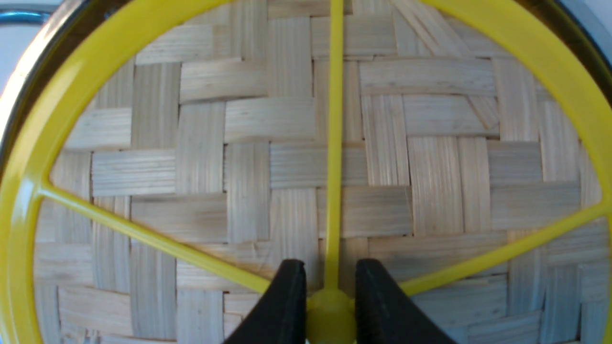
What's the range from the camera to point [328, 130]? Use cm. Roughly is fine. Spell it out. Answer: thirteen centimetres
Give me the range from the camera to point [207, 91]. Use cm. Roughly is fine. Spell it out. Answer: thirteen centimetres
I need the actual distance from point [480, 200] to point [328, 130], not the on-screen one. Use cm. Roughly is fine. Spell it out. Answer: five centimetres
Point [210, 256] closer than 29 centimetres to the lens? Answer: yep
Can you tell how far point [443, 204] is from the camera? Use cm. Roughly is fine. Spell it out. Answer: thirteen centimetres
